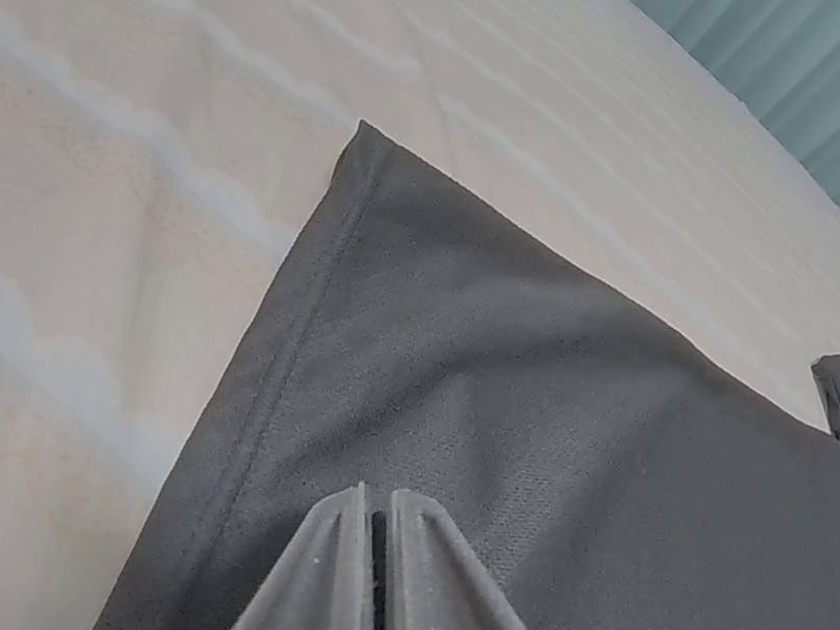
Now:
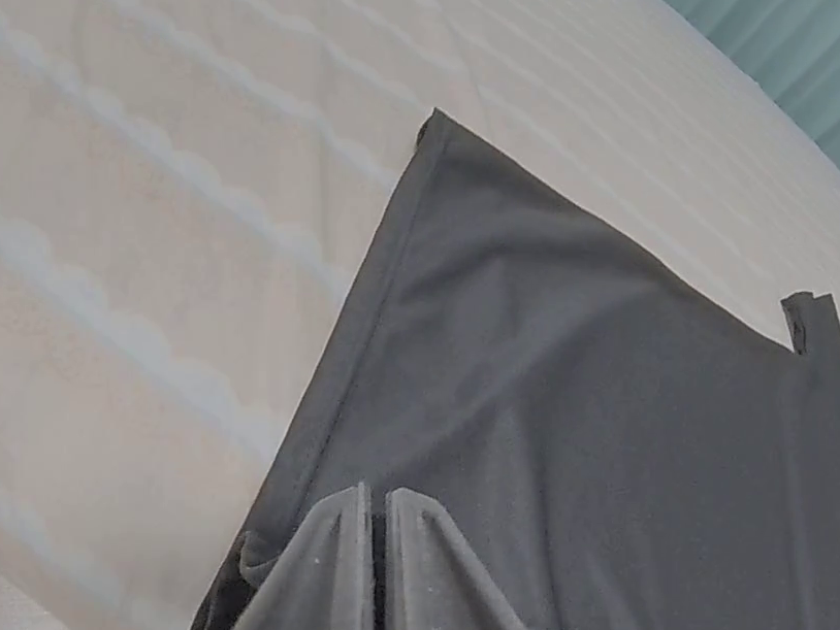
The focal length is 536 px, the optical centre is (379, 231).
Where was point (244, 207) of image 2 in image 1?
out of view
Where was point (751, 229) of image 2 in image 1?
[769, 275]
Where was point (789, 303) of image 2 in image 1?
[820, 369]
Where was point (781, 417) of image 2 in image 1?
[828, 533]
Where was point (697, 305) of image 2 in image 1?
[731, 398]
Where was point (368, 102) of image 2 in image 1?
[261, 112]
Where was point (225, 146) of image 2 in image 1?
out of view
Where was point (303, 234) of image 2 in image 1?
[91, 356]
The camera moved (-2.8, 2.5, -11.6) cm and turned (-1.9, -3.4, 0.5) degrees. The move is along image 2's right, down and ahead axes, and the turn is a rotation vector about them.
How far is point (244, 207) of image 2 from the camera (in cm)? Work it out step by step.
In image 1: out of view, so can't triangulate
Estimated depth ≈ 23.3 cm
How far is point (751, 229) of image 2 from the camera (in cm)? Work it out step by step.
In image 1: (769, 275)
Lens distortion: too large to triangulate
Estimated depth ≈ 51.8 cm
